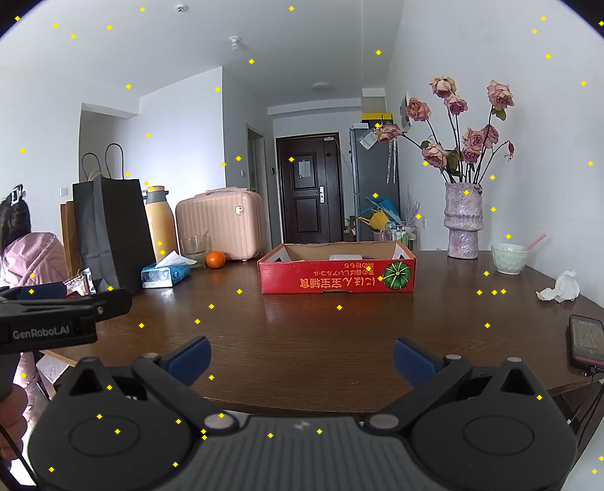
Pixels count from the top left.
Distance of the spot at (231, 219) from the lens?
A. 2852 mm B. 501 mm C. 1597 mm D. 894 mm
D. 894 mm

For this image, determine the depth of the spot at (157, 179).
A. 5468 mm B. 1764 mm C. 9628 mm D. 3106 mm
D. 3106 mm

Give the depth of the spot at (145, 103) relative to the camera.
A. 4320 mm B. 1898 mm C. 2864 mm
C. 2864 mm

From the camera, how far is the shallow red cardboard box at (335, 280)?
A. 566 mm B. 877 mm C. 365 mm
A. 566 mm

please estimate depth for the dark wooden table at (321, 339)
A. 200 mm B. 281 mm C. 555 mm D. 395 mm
D. 395 mm

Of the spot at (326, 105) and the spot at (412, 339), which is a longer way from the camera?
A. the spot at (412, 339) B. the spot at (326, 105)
B. the spot at (326, 105)

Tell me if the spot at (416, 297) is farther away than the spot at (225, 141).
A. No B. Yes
A. No

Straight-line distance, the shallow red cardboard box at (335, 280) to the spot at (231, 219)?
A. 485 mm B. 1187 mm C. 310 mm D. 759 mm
A. 485 mm

